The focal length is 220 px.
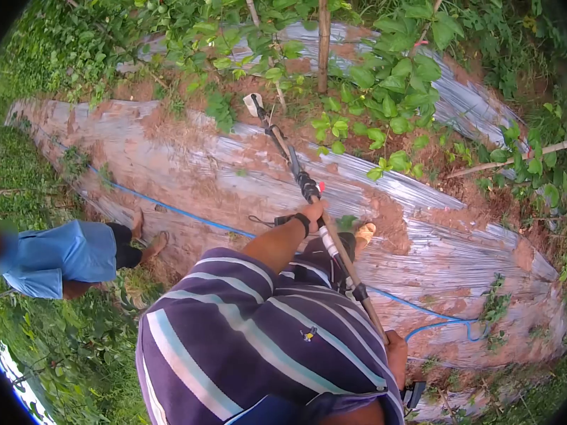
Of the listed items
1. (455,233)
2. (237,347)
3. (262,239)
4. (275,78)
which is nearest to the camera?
(237,347)

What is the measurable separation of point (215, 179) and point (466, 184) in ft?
5.500

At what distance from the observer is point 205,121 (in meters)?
1.340

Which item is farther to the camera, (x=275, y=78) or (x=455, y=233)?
(x=455, y=233)

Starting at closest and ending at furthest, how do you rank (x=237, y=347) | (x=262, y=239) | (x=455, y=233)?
(x=237, y=347), (x=262, y=239), (x=455, y=233)

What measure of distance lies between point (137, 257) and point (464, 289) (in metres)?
2.171

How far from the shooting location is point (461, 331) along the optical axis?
3.482 feet

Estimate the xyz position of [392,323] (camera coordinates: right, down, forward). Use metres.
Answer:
(0.699, 0.732, 1.165)

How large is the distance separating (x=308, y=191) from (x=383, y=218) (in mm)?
677

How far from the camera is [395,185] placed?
1.120m

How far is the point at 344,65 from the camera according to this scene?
1.058 meters

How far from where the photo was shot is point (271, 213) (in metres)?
1.338

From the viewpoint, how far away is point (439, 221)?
1113 millimetres

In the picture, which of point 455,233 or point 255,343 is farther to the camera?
point 455,233

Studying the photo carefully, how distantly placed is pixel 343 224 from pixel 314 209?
0.584 metres

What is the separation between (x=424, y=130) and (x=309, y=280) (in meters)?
1.213

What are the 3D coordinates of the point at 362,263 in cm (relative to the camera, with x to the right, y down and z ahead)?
(47.1, 30.9, 123.3)

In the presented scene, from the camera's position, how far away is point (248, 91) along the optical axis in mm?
1278

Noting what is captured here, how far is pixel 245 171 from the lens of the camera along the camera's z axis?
1335 mm

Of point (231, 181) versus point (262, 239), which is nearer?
point (262, 239)

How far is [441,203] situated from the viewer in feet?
3.555

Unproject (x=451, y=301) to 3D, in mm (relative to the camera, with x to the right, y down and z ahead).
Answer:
(1103, 609, 1048)

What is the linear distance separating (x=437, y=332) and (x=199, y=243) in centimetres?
178.3
